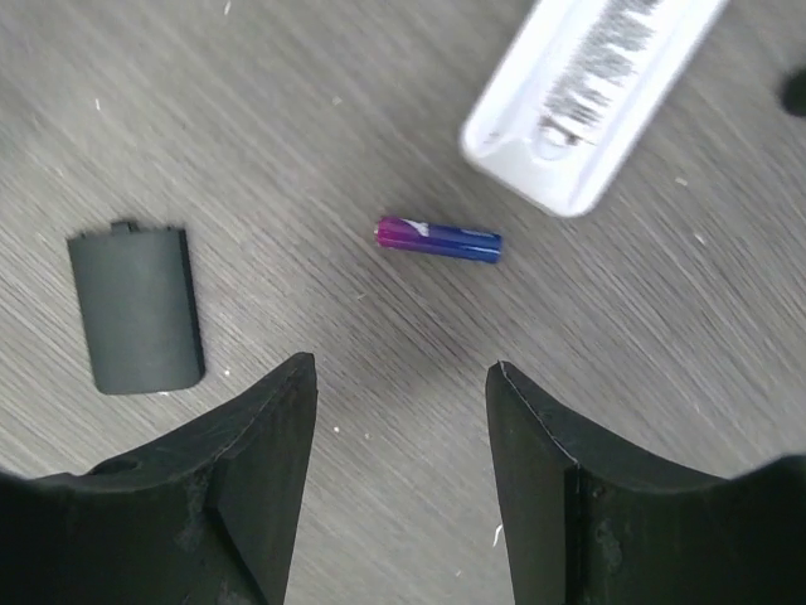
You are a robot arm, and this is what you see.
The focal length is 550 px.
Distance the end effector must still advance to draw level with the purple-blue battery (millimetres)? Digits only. 52
